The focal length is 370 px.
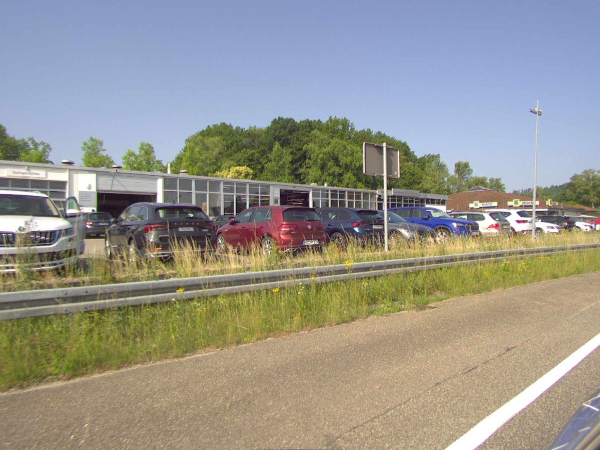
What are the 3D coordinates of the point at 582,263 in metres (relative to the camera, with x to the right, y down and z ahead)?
(9.88, 1.28, 13.14)

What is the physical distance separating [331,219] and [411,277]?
4602 mm

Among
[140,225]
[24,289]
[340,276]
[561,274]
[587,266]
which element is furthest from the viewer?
[587,266]

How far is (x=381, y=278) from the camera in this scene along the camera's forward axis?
303 inches

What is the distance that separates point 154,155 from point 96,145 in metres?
10.5

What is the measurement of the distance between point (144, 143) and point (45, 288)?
7857 cm

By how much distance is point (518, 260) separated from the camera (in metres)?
10.9

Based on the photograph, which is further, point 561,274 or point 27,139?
point 27,139

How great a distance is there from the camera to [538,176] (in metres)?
16.4

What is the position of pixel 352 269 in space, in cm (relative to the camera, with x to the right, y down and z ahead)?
(95, 78, 673)

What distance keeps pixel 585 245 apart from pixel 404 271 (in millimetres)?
10357

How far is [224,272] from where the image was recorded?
6.61 metres

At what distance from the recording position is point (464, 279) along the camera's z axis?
926 cm

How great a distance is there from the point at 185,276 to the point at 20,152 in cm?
7918

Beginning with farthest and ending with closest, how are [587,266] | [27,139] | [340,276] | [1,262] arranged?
[27,139]
[587,266]
[340,276]
[1,262]

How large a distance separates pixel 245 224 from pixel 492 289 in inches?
260

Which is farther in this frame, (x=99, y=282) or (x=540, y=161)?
(x=540, y=161)

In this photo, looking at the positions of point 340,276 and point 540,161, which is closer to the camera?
point 340,276

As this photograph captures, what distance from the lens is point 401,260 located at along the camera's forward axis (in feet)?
27.5

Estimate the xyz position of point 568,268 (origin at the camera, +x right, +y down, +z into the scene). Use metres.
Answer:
(8.63, 1.35, 12.10)

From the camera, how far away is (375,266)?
799 cm

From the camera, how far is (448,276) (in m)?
8.98

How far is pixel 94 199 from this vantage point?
31.5 meters
